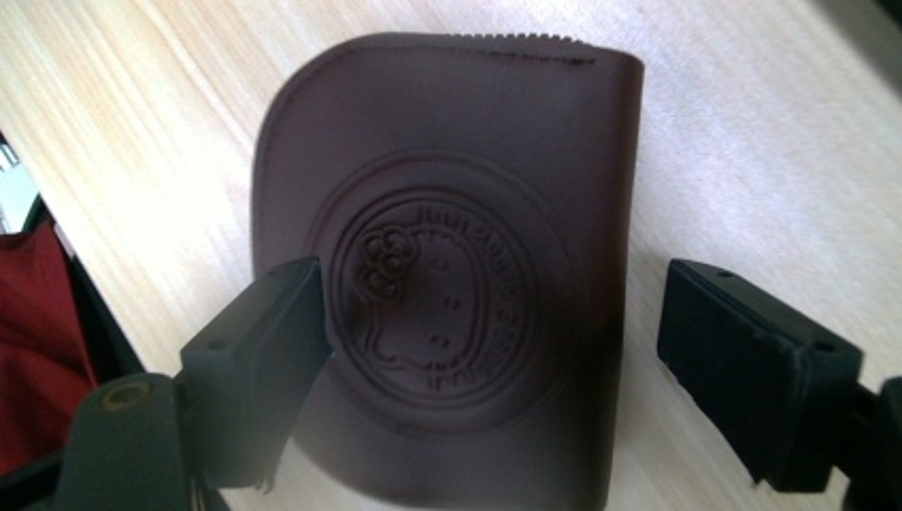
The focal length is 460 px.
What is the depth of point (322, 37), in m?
0.131
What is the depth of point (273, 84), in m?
0.137
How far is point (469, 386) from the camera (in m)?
0.098
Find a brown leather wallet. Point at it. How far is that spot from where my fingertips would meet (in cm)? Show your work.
Where the fingertips would meet: pixel (486, 282), depth ≈ 11.2 cm
Brown leather wallet: pixel (443, 167), depth ≈ 9.5 cm
Forward = object depth − fingertip depth = 9.5 − 11.2 = -1.7 cm
Right of the fingertips ≈ -1.0 cm
Down from the fingertips ≈ -2.4 cm
Total distance = √(forward² + right² + down²) = √((-1.7)² + (-1.0)² + (-2.4)²) = 3.1 cm
